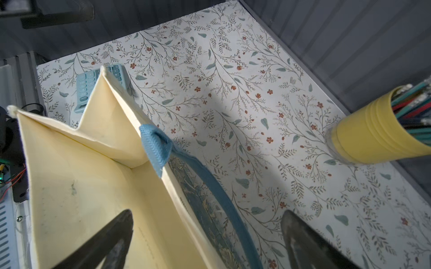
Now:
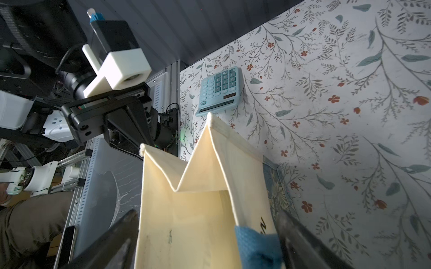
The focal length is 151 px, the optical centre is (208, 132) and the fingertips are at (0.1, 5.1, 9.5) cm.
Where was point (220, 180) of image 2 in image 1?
[122, 133]
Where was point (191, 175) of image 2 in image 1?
[91, 118]
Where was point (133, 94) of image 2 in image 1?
out of view
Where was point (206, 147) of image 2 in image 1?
[103, 92]
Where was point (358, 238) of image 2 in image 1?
[222, 168]
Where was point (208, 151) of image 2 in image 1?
[106, 97]
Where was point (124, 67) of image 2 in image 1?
out of view
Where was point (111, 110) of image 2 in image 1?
out of view
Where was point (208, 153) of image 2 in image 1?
[106, 99]
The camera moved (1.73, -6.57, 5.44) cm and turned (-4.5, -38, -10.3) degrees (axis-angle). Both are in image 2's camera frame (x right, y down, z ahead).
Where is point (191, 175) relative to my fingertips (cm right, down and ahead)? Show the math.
Match in image 1: (91, 118)
Lens distortion: small
With the camera's turn undone = (91, 118) rotated by (4.5, 38, 10.3) degrees = (212, 101)
Parallax in y = 101 - 175 = -74 px
Pixels from centre = 101 - 132 = -31 px
Depth = (focal length × move down - pixels from centre × move ahead) / parallax = (151 × (-6.57) - (-31) × 5.44) / (-74) = (-992.07 - (-168.64)) / (-74) = -823.43 / (-74) = 11.1 cm
Right of the camera ≈ -1.3 cm
Down from the camera ≈ 3.0 cm
Offset = (right, down, depth) - fingertips = (-1.3, 3.0, 11.1) - (0.1, 5.1, 9.5) = (-1.4, -2.1, 1.6) cm
Would the fingertips close on that exact spot? no
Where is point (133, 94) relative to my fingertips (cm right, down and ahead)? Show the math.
Match in image 1: out of view, so can't triangulate
Depth ≈ 20.3 cm
Right of the camera ≈ -10.1 cm
Down from the camera ≈ -4.8 cm
Offset = (right, down, depth) - fingertips = (-10.1, -4.8, 20.3) - (0.1, 5.1, 9.5) = (-10.2, -9.9, 10.8) cm
Would the fingertips close on that exact spot? no
